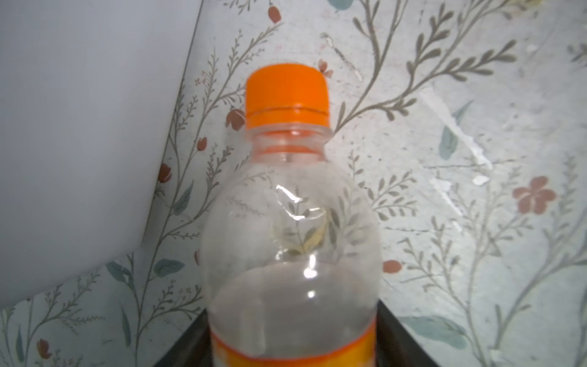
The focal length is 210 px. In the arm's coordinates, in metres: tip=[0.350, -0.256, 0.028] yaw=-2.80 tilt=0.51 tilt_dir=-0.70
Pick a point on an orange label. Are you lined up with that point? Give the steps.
Orange label: at (355, 354)
Going straight down, the gripper lands at: (299, 285)
Error right in the picture: about 0.028 m
Error up in the picture: about 0.001 m
Picture right, in the arm's axes = (cos(yaw), sin(yaw)) = (cos(-2.80), sin(-2.80)) = (-0.942, -0.335)
Picture up, in the arm's axes = (-sin(yaw), cos(yaw)) = (0.335, -0.942)
Move = error right * picture right + error up * picture up = 0.028 * (-0.942, -0.335) + 0.001 * (0.335, -0.942) = (-0.026, -0.010) m
Goal = tip + move = (0.350, -0.256) + (-0.026, -0.010) = (0.324, -0.266) m
Length of the move = sqrt((-0.026)^2 + (-0.010)^2) = 0.028 m
Lined up (within 0.02 m)? 0.028 >= 0.02, so no
